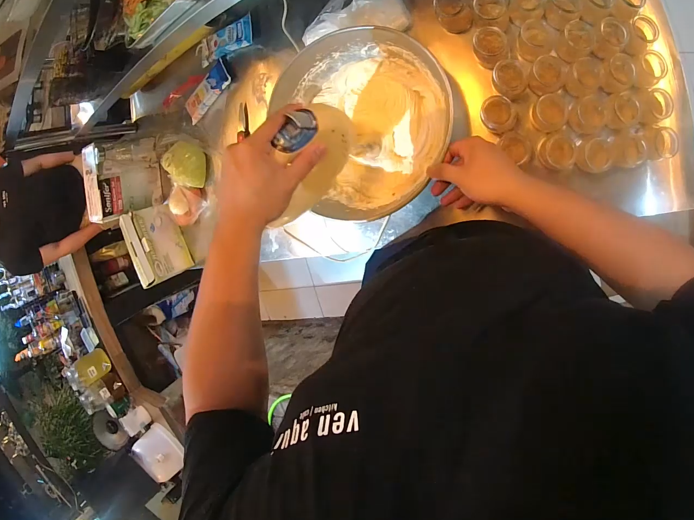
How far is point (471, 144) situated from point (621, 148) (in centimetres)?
28.6

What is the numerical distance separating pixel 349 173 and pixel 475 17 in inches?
14.44

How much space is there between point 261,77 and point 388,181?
0.408 m

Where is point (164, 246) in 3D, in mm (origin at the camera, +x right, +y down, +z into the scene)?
(-543, -31, 887)

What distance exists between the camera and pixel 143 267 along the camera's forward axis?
0.816 meters

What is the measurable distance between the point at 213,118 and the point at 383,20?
516 mm

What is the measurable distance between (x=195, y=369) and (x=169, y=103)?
0.821m

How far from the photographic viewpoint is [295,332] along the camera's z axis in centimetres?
169.3

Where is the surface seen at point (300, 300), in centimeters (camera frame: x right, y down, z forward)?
(-25.8, 22.1, 182.0)

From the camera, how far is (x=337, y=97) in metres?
0.566

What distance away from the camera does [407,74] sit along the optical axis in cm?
48.8

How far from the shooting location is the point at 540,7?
0.368m

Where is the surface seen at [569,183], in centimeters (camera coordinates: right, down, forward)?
(38.3, -13.2, 48.0)

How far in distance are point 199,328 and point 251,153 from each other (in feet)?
0.695

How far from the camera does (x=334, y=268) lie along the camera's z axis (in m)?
1.667

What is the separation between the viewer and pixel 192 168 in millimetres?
773

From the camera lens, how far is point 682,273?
0.217 meters

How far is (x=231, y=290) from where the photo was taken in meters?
0.375
